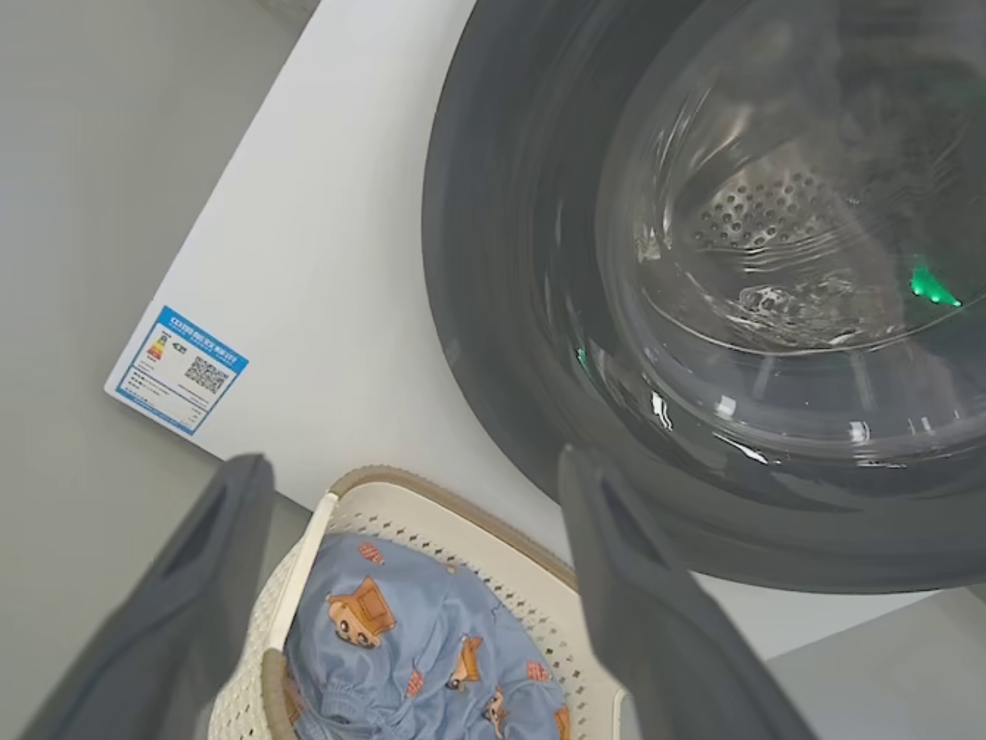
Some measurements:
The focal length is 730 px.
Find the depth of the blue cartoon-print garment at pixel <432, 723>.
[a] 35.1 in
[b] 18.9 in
[b] 18.9 in
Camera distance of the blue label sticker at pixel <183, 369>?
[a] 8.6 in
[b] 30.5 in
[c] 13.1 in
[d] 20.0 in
[d] 20.0 in
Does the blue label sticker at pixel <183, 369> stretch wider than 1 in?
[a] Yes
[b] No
[a] Yes
